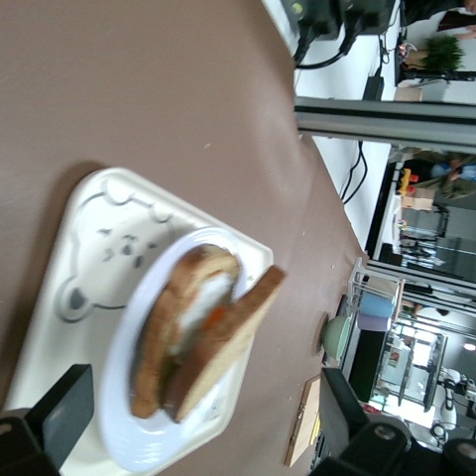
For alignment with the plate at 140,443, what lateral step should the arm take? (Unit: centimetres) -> left by 7.4 centimetres
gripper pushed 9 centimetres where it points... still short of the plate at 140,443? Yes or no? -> yes
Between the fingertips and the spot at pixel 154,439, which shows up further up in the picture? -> the fingertips
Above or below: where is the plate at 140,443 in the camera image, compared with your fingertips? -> below
